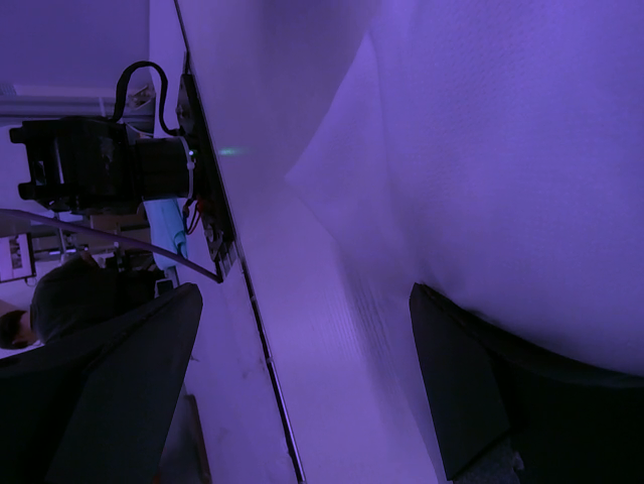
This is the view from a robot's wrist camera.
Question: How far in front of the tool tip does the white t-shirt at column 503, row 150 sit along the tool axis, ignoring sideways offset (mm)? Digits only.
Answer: 11

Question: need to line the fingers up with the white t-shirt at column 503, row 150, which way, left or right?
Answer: right

